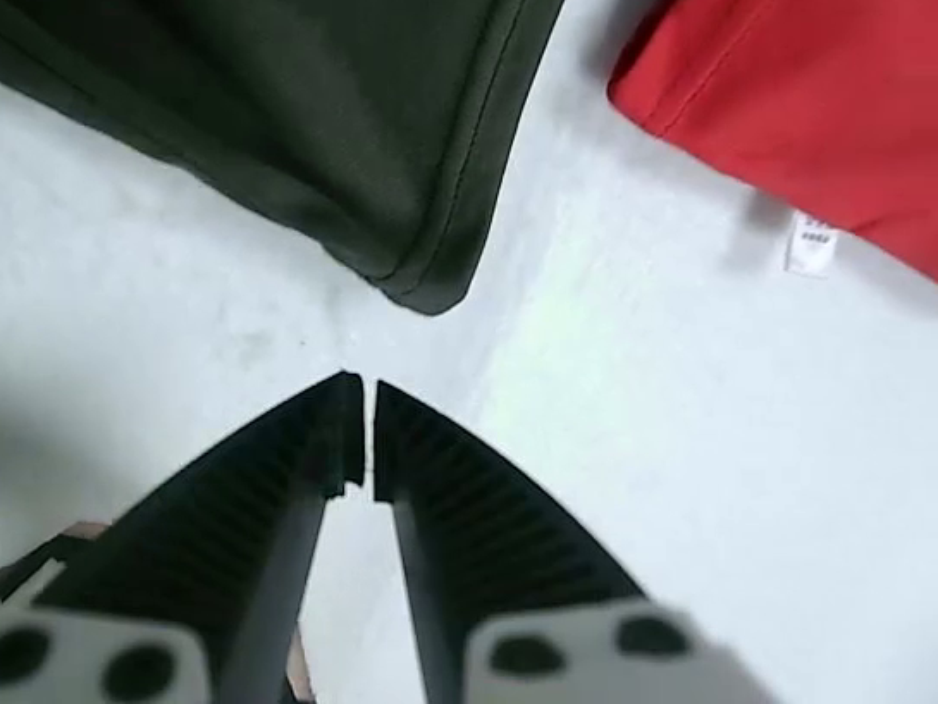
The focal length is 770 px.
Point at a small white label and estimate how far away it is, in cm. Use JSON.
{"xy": [813, 240], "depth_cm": 21.2}
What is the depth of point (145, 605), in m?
0.08
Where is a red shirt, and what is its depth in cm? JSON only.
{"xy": [801, 50], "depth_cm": 18.1}
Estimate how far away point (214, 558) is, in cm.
9.1
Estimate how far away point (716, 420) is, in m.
0.24
